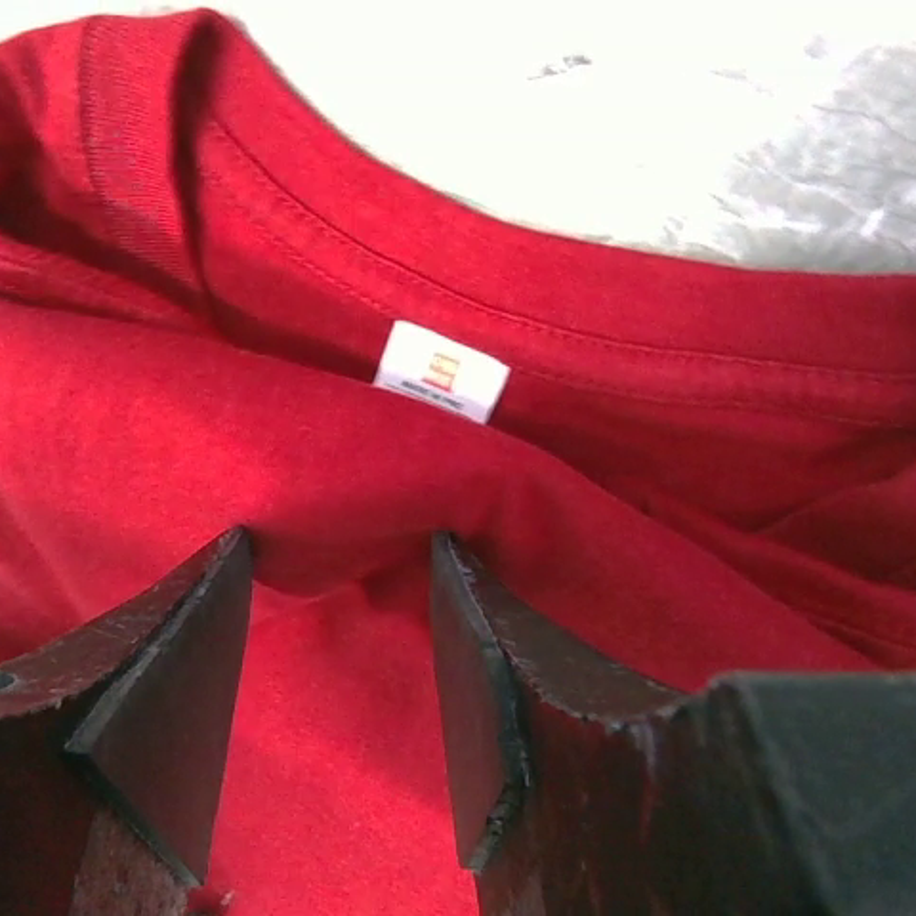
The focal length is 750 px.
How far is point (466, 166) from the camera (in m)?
0.141
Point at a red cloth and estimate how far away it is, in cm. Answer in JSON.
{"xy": [712, 472], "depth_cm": 14.2}
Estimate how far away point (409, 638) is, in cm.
15.3
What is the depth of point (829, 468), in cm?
13.5
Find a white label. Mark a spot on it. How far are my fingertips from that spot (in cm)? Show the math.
Where the fingertips would meet: pixel (337, 547), depth: about 14.9 cm
White label: pixel (428, 367), depth: about 15.5 cm
Forward = object depth - fingertip depth = 15.5 - 14.9 = 0.6 cm
Right of the fingertips: about 1.9 cm
Down from the fingertips: about -3.6 cm
Total distance = sqrt(forward^2 + right^2 + down^2) = sqrt(0.6^2 + 1.9^2 + (-3.6)^2) = 4.1 cm
